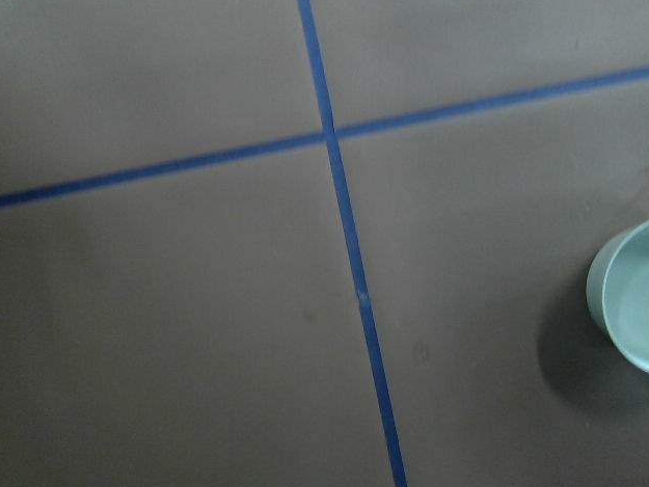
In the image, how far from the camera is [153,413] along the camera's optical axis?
0.39m

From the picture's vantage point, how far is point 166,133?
37.9 centimetres

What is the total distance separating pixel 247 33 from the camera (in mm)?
376

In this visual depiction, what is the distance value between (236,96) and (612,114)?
294mm

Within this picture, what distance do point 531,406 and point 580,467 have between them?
65mm

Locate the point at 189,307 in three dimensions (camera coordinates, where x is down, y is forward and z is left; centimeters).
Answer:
(5.1, 38.2, 10.7)

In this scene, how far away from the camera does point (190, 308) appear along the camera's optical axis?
1.254 ft

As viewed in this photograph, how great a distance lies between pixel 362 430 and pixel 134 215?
0.25m

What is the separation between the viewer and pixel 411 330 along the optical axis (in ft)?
1.25

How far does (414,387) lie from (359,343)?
56mm

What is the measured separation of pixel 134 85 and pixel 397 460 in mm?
361

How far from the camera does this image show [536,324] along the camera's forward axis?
0.38 metres

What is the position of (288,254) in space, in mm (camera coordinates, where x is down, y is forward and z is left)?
(9, 381, 29)

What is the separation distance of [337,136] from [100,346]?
9.86 inches

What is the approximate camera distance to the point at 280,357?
383 mm

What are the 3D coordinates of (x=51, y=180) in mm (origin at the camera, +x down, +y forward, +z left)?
(-50, 381, 215)

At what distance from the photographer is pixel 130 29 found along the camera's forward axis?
14.83 inches

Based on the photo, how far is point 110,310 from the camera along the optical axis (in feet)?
1.26
